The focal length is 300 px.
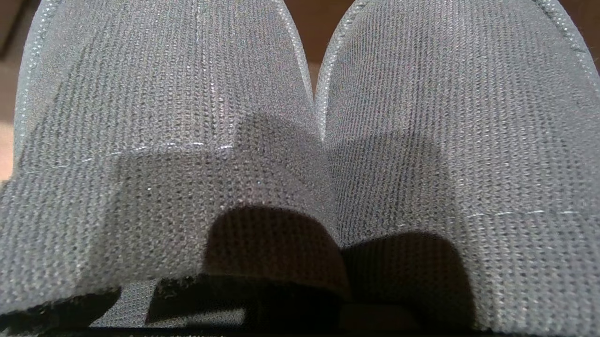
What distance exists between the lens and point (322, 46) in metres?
0.663

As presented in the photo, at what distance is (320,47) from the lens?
26.11 inches
